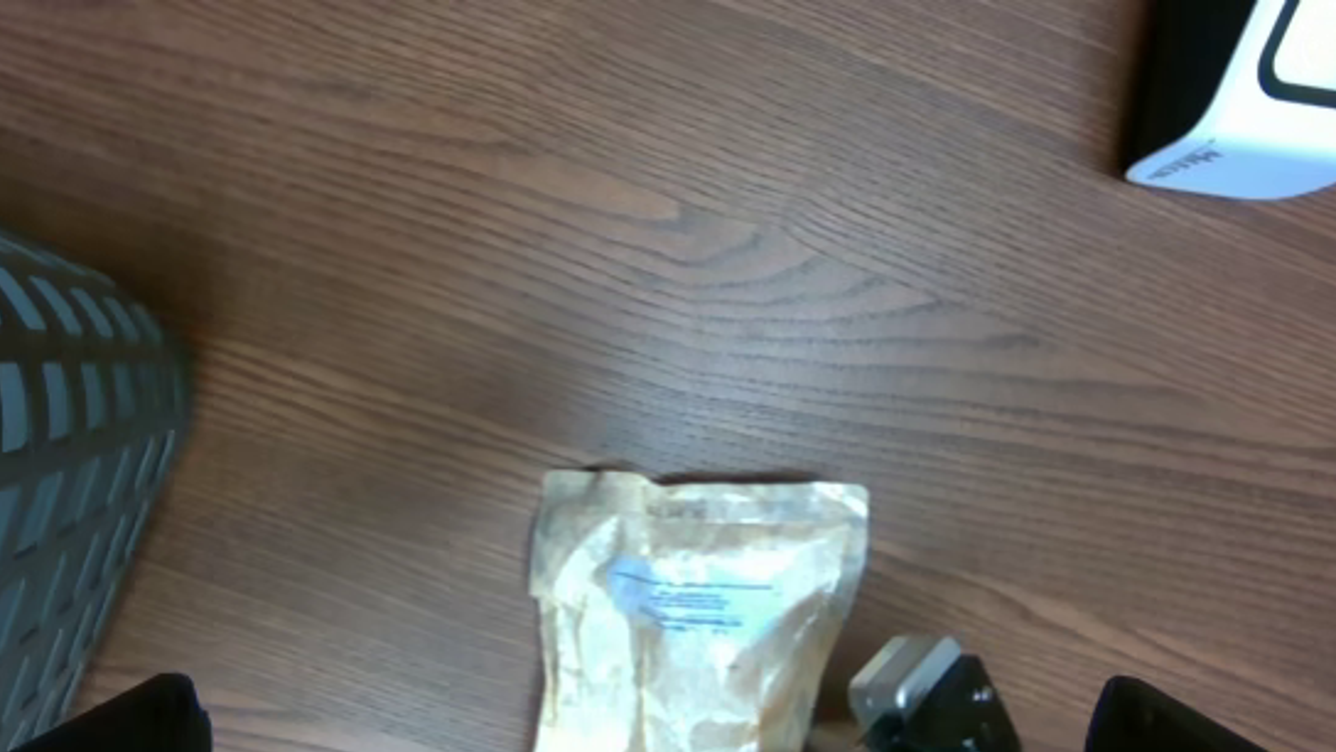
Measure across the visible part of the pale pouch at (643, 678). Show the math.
Real size ≈ 12.9 cm
Edges: (545, 676), (815, 683)
Apparent size = √((815 − 545)² + (683 − 676)²) = 270 px
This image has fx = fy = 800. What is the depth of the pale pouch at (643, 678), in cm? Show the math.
Distance = focal length × real size / apparent size = 800 × 12.9 / 270 = 38.2 cm
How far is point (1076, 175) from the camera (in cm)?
37.9
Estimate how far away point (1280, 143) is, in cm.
32.5
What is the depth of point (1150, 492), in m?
0.402
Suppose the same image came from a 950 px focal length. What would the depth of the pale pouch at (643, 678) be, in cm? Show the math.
Distance = focal length × real size / apparent size = 950 × 12.9 / 270 = 45.4 cm
